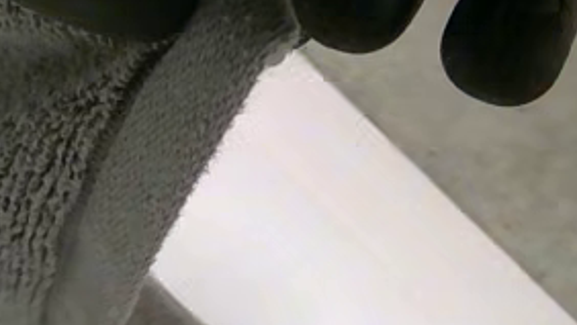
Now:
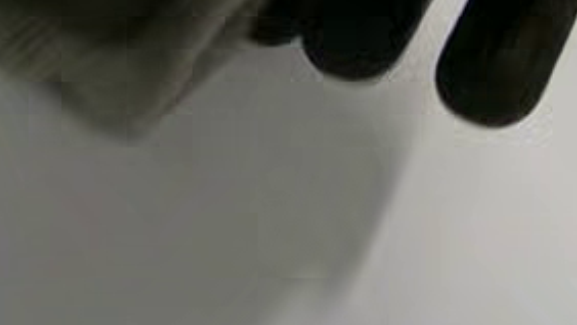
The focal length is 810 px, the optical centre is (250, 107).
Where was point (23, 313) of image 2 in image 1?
out of view
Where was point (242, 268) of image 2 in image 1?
out of view
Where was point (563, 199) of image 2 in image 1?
out of view
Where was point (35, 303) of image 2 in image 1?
out of view
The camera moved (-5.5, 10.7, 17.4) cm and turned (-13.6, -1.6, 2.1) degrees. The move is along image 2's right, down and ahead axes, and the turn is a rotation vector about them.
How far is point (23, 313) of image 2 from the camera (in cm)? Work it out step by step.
Same point in image 1: out of view, so can't triangulate
Depth ≈ 11.4 cm
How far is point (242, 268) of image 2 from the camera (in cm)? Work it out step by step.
Same point in image 1: out of view, so can't triangulate
Depth ≈ 14.0 cm
